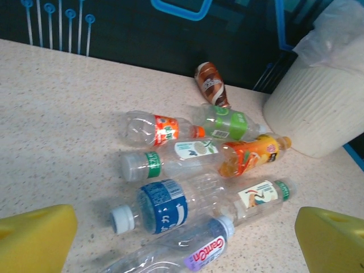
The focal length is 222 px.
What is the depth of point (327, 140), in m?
0.519
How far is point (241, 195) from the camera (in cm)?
32.2
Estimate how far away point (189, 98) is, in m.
0.543
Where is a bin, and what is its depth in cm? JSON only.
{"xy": [318, 108], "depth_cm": 48.0}
